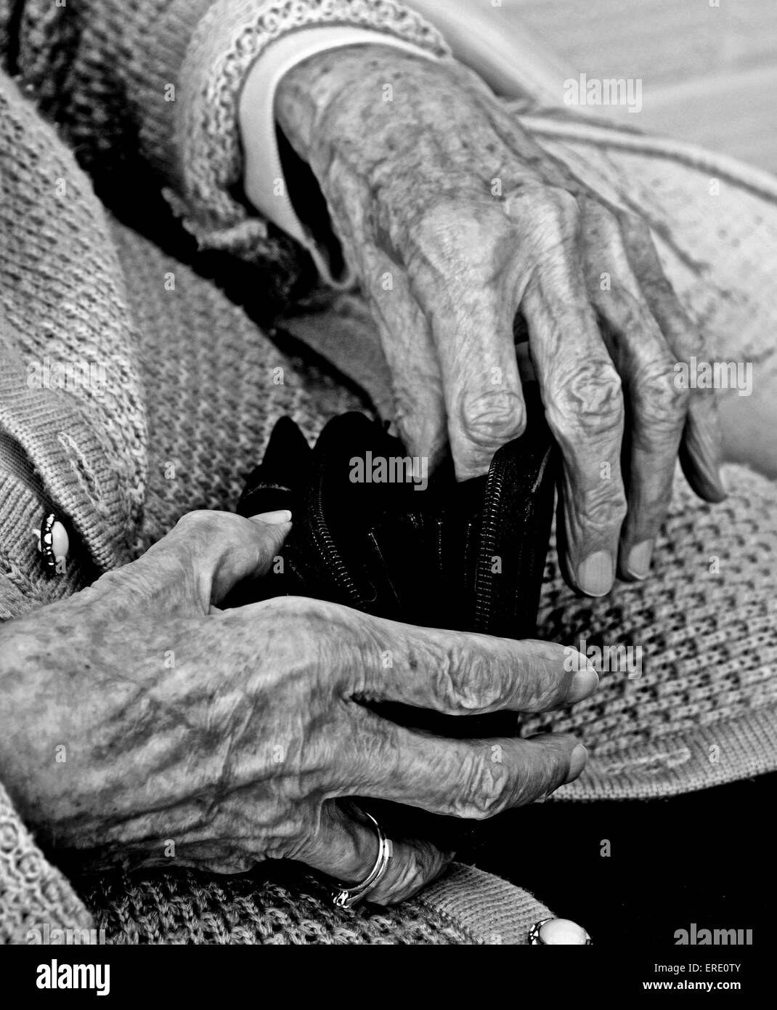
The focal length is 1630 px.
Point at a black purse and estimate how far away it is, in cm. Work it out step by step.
Position in the image: (412, 544)
Edges: (279, 423), (525, 637)
Span in pixels = √((525 − 279)² + (637 − 423)²) = 326 px
True span ≈ 7.5 cm
Depth = focal length × true span / span in pixels = 1630 × 7.5 / 326 = 37.5 cm
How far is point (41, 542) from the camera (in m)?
0.372
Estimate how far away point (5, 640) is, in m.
0.326
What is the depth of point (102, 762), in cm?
32.5
